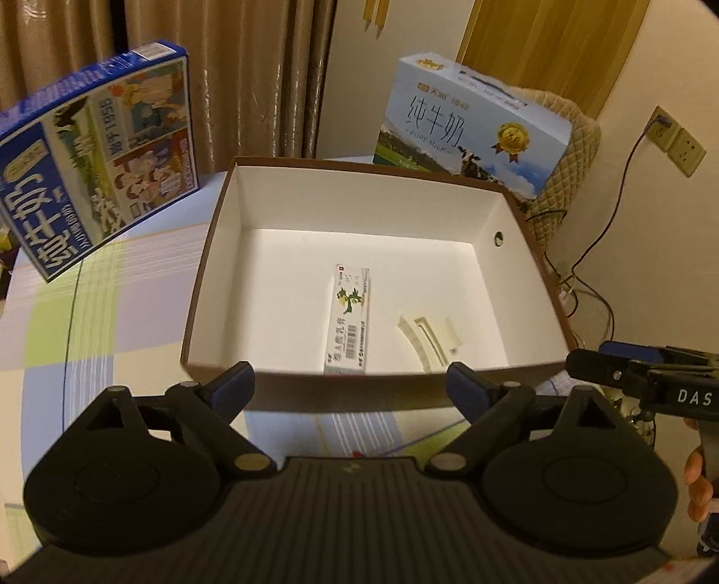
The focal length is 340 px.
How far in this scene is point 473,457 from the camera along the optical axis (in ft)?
0.20

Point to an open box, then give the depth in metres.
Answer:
(211, 252), 0.275 metres

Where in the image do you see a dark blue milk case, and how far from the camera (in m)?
[99, 148], 0.281 m

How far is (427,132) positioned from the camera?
0.47 meters

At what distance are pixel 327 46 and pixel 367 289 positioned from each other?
1.13 meters

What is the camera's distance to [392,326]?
383 millimetres

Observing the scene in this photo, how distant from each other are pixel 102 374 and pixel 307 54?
120.4cm

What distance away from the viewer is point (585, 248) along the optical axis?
0.78m

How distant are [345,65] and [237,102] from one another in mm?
530

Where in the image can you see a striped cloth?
(90,337)

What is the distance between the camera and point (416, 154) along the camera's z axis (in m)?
0.50

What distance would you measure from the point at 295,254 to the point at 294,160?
0.12 metres

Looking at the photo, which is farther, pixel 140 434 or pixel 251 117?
pixel 251 117

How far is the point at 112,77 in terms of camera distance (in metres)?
0.23

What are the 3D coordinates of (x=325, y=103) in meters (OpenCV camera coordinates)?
(-0.104, -0.738, 1.221)

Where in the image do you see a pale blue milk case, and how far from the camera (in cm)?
(472, 130), 41.9 cm

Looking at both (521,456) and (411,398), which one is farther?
(411,398)

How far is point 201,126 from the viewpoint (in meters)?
1.18

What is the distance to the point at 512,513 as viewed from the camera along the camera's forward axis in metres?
0.04

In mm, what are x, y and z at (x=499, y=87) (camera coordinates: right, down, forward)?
(225, -300, 408)
